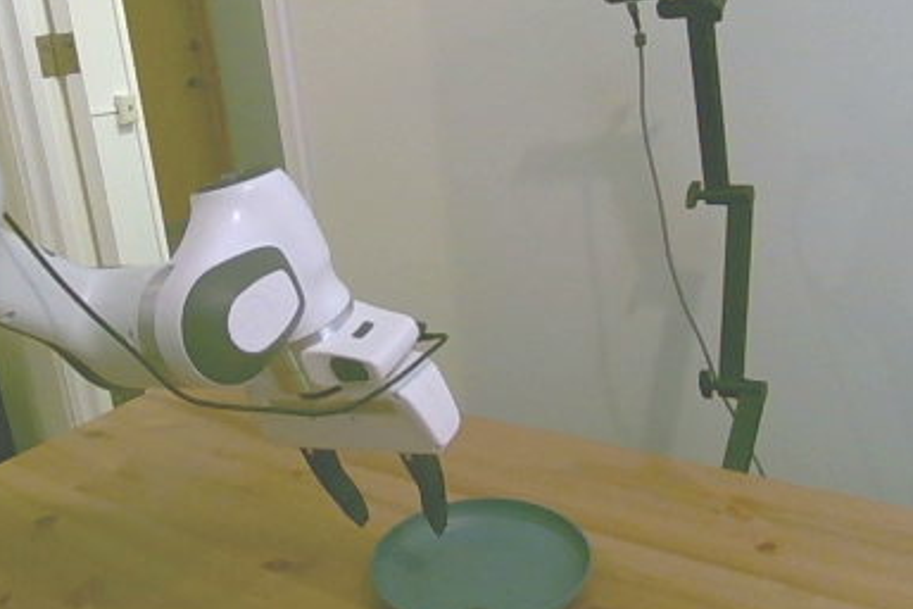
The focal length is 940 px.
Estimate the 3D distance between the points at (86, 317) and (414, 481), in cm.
29.9
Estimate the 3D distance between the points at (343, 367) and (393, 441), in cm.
8.4
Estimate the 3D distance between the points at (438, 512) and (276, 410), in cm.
16.4
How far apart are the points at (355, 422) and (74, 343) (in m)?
0.232
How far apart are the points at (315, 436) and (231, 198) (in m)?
0.240
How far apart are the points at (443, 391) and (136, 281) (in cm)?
25.0
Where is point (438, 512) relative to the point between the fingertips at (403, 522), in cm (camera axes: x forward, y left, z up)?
-4.2, -2.8, 2.0
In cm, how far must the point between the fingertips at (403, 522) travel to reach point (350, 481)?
5.9
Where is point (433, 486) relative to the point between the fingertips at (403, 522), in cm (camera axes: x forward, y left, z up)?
-5.1, -2.3, 4.4
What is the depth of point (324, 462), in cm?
83.3
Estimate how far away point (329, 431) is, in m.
0.793
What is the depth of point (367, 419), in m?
0.758
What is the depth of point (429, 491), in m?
0.779
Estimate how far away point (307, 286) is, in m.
0.714
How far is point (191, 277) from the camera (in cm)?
64.6
